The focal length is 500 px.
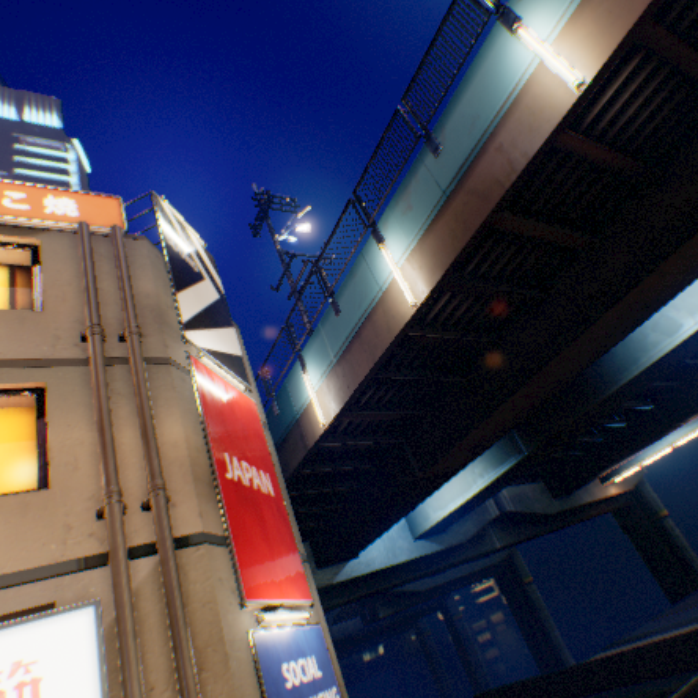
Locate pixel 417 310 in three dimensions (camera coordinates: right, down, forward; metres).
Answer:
(1.53, -0.85, 10.97)

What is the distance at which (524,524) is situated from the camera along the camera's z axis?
30475 mm

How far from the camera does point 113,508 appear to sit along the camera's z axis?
6329 millimetres

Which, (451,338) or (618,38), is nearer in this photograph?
(618,38)

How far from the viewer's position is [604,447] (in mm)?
27959

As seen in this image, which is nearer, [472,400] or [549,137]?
[549,137]

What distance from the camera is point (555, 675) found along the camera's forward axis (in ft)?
58.3

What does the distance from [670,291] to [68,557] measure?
12.4m

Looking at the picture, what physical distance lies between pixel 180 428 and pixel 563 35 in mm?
8611

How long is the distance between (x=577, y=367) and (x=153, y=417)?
10573mm

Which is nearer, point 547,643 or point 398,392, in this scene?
point 398,392

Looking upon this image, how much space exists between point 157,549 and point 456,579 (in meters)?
42.3

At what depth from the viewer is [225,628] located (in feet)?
21.0

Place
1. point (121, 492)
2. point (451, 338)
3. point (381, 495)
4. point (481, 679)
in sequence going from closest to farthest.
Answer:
1. point (121, 492)
2. point (451, 338)
3. point (381, 495)
4. point (481, 679)

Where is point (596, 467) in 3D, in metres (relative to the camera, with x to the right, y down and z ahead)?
(14.25, 6.79, 28.37)

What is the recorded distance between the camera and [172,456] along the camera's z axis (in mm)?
7447

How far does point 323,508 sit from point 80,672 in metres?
14.9

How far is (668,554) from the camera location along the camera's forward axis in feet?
113

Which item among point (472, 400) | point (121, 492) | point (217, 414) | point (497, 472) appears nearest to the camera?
point (121, 492)

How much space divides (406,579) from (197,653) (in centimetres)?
2092

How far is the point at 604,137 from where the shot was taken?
892cm

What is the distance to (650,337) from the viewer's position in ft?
49.8

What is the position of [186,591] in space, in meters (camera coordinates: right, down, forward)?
(-2.02, 3.05, 6.42)
